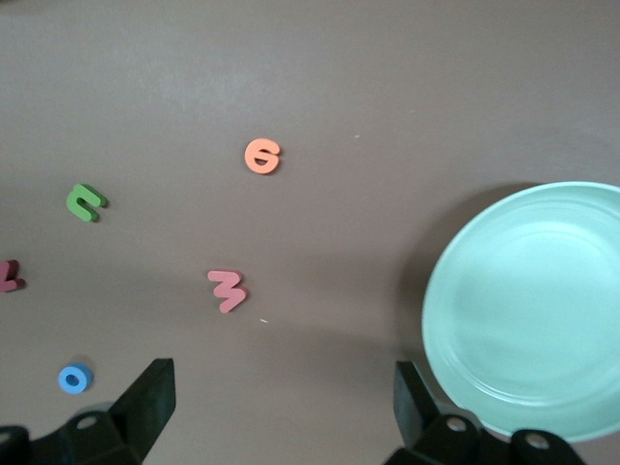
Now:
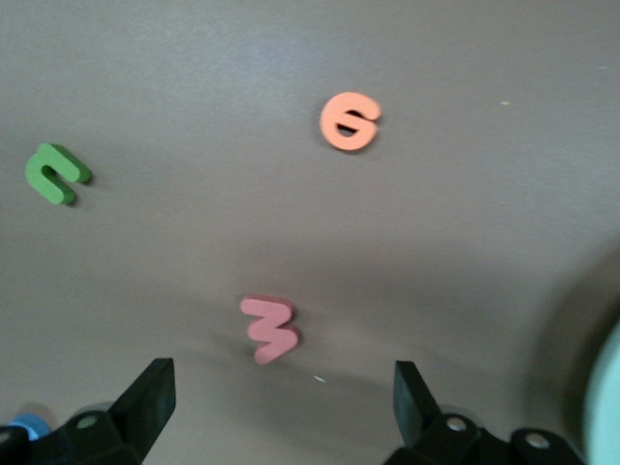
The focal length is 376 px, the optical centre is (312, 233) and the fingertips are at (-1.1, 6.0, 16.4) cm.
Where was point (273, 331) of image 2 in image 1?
[229, 290]
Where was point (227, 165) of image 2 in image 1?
[191, 188]
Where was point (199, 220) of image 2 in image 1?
[177, 224]
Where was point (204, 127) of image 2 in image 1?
[175, 165]
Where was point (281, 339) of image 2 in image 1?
[235, 295]
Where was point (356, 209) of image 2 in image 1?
[272, 209]
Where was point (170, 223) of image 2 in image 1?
[159, 227]
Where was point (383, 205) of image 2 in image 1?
[289, 205]
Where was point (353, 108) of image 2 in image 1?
[263, 147]
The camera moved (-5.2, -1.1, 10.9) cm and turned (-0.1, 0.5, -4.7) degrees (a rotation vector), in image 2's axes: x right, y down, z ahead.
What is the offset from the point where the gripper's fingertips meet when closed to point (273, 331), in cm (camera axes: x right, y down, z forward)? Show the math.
In image 1: (229, 290)
Lens distortion: small
Without the rotation = (229, 290) rotated by (0.1, -0.5, 4.7) degrees = (221, 282)
Disparity in x = 221 − 273 = -52 px
Pixels from centre = 221 − 312 = -91 px
Depth = (focal length × move right − pixels from centre × move ahead) / disparity = (376 × (-5.2) − (-91) × 10.9) / (-52) = (-1955.2 − (-991.9)) / (-52) = -963.3 / (-52) = 18.5 cm
Right of the camera = (x − centre x) × depth / focal length = (273 − 312) × 18.5 / 376 = -1.9 cm
Down from the camera = (y − centre y) × depth / focal length = (331 − 233) × 18.5 / 376 = 4.8 cm
From the fingertips = (right, down, depth) − fingertips = (-1.9, 4.8, 18.5) − (-1.1, 6.0, 16.4) = (-0.8, -1.2, 2.1) cm
Between the fingers? no
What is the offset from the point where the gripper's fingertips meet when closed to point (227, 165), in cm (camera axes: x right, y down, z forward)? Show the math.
In image 1: (191, 188)
Lens distortion: small
Without the rotation = (191, 188) rotated by (0.1, -0.5, 4.7) degrees = (191, 177)
Disparity in x = 191 − 227 = -36 px
Pixels from centre = 191 − 312 = -121 px
Depth = (focal length × move right − pixels from centre × move ahead) / disparity = (376 × (-5.2) − (-121) × 10.9) / (-36) = (-1955.2 − (-1318.9)) / (-36) = -636.3 / (-36) = 17.7 cm
Right of the camera = (x − centre x) × depth / focal length = (227 − 312) × 17.7 / 376 = -4.0 cm
Down from the camera = (y − centre y) × depth / focal length = (165 − 233) × 17.7 / 376 = -3.2 cm
From the fingertips = (right, down, depth) − fingertips = (-4.0, -3.2, 17.7) − (-1.1, 6.0, 16.4) = (-2.9, -9.2, 1.3) cm
Between the fingers? no
